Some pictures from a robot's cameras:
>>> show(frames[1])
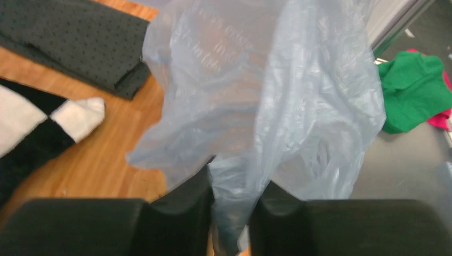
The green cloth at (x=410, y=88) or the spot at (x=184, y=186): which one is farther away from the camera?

the green cloth at (x=410, y=88)

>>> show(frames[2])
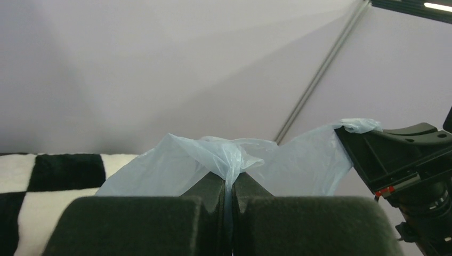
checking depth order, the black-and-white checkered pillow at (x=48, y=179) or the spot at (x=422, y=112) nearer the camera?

the black-and-white checkered pillow at (x=48, y=179)

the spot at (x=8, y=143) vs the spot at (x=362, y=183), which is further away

the spot at (x=362, y=183)

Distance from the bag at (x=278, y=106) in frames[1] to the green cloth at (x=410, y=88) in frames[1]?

approx. 75.2 cm

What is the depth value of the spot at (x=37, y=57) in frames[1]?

approx. 45.4 cm

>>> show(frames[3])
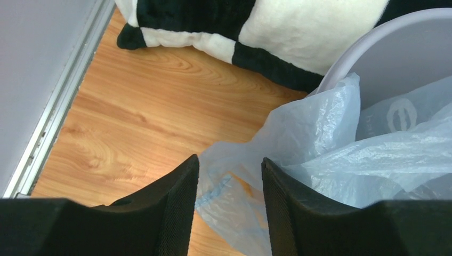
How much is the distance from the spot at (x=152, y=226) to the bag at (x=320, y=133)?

approx. 9.3 cm

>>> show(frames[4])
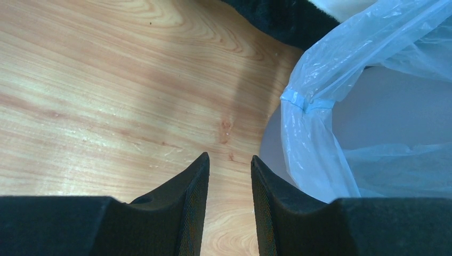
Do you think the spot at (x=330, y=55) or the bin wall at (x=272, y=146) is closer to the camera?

the spot at (x=330, y=55)

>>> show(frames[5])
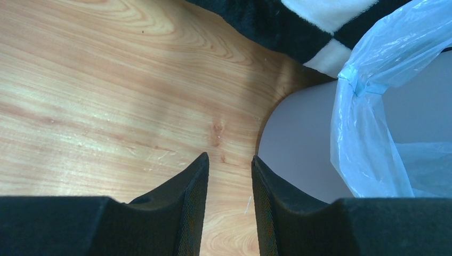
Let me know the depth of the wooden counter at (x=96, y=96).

approx. 21.1 cm

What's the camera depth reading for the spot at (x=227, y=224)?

approx. 26.8 cm

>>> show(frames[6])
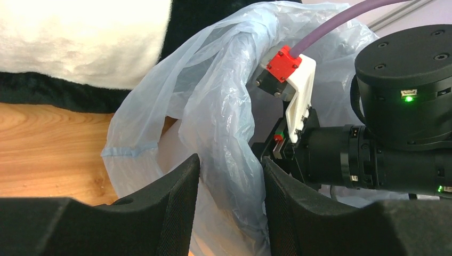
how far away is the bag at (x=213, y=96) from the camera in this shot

approx. 12.9 cm

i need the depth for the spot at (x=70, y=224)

approx. 3.7 cm

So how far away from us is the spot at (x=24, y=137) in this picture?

approx. 27.9 cm

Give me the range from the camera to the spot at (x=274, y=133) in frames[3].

approx. 13.7 cm

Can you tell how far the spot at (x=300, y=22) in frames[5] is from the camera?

approx. 19.0 cm

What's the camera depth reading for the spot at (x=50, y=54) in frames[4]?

approx. 18.7 cm

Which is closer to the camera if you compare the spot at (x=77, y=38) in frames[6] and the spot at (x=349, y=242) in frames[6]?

the spot at (x=349, y=242) in frames[6]

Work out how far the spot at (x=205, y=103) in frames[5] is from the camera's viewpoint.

approx. 26.0 cm

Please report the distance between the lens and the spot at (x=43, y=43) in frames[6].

approx. 19.4 cm

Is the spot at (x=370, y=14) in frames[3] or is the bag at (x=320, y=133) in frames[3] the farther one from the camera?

the spot at (x=370, y=14) in frames[3]

